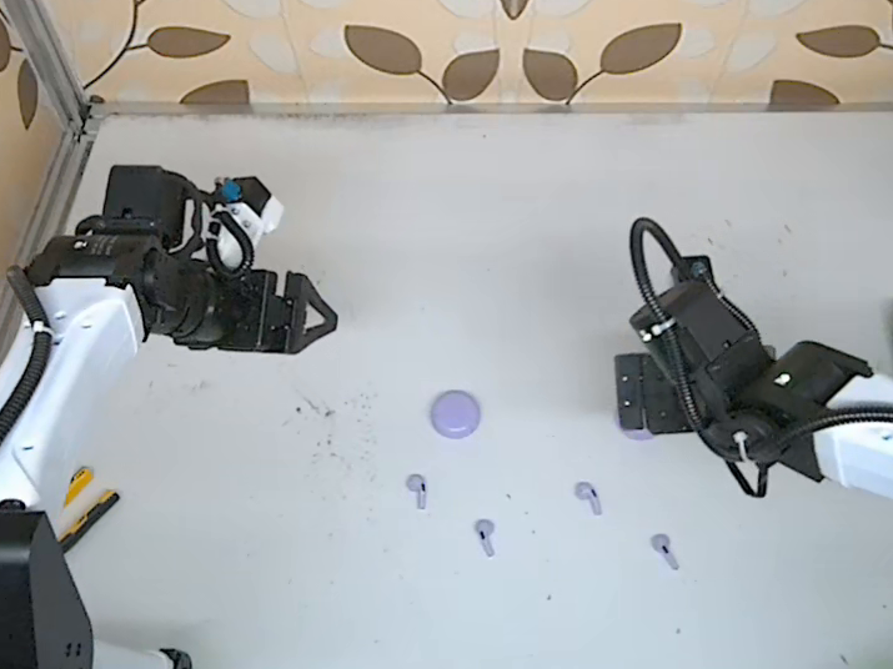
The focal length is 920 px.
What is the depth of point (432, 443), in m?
0.94
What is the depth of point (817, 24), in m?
1.16
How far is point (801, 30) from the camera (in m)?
1.17
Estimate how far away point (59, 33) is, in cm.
117.7
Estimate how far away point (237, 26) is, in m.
1.16
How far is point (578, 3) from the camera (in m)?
1.14
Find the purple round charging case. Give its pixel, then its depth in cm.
(455, 413), 94.1 cm
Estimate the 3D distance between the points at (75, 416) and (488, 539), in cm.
47.4
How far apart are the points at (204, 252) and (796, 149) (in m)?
0.81
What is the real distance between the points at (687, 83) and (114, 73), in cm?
76.6
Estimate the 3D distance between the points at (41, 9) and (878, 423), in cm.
103.9
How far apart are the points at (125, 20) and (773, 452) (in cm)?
92.7
